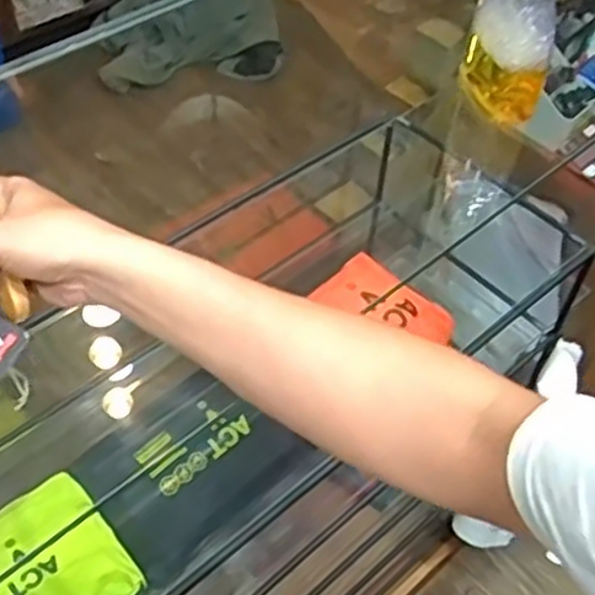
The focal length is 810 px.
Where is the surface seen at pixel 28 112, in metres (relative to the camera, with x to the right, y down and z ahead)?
(-0.836, -0.576, 2.475)

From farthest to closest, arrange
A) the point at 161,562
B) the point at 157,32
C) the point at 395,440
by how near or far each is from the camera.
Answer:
the point at 157,32, the point at 161,562, the point at 395,440

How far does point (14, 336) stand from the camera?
47.5cm

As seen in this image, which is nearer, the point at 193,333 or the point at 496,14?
the point at 193,333

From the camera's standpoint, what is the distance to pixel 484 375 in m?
0.465

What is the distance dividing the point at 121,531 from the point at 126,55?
73.93 inches

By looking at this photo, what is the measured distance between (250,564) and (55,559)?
506mm

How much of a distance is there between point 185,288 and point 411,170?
3.284ft

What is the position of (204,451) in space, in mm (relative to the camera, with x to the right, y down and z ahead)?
(-123, 202, 1081)

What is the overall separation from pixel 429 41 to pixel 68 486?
2.828 feet

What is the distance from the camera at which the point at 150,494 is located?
1.071 metres

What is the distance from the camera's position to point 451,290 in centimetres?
149.8

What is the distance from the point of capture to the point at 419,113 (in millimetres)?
1299

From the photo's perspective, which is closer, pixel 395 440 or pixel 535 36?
pixel 395 440

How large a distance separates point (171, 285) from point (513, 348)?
1.093 m

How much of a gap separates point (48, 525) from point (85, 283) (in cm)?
64.8

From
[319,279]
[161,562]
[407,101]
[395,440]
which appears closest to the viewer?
[395,440]

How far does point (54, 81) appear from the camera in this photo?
2.449 metres

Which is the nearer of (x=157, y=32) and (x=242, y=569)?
(x=242, y=569)

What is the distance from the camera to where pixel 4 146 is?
7.749 ft

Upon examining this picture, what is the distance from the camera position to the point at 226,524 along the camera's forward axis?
3.414 ft

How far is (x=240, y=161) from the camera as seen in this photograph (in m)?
2.394

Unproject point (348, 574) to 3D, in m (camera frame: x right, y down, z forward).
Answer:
(0.086, 0.475, 1.434)
